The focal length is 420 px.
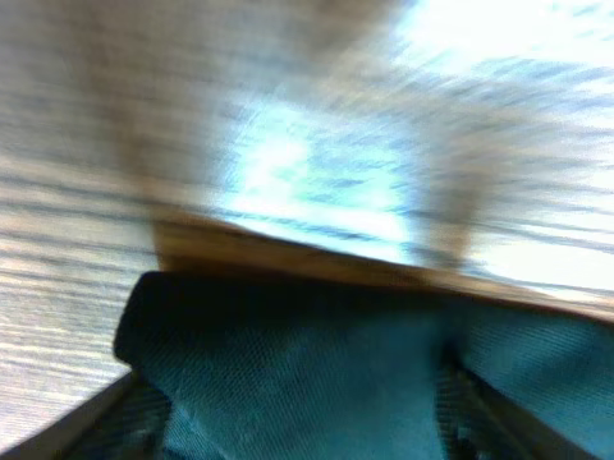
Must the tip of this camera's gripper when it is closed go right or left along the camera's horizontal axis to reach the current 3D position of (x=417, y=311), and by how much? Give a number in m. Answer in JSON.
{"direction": "right", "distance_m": 0.026}

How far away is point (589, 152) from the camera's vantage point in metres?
0.071

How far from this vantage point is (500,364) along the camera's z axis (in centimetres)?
10.1

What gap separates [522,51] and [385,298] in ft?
0.187

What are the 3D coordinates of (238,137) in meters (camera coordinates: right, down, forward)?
(-0.012, -0.016, 0.072)

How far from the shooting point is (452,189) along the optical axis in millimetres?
78

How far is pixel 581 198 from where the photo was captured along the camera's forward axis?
78 mm

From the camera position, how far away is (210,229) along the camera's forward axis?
0.087m

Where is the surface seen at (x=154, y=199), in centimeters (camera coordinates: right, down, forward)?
(-3.0, -0.6, 8.2)

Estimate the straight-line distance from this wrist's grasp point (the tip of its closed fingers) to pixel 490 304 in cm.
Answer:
4.7

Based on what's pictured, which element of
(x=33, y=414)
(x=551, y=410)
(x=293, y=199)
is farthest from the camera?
(x=33, y=414)

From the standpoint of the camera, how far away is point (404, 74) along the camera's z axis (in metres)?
0.064

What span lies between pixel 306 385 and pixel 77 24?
0.081 m

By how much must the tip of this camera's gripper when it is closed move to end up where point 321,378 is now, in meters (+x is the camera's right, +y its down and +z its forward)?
(0.004, 0.000, 0.000)

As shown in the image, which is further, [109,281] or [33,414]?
[33,414]

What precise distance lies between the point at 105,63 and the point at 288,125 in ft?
0.099

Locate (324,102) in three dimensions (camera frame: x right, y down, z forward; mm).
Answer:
(3, -21, 68)

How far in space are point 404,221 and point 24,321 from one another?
0.103 metres

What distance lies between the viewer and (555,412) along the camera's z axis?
10.8 centimetres

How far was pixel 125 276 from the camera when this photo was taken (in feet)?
0.321

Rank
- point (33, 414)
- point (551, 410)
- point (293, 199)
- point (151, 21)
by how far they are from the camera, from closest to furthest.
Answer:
point (151, 21), point (293, 199), point (551, 410), point (33, 414)

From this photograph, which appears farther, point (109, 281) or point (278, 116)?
point (109, 281)

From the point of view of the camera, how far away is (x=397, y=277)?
94 millimetres

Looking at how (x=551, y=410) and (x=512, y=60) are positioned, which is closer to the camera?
(x=512, y=60)

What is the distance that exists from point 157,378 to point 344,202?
0.052 meters

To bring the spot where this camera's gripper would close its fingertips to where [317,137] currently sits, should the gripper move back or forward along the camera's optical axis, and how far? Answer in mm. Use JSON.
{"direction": "back", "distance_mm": 23}
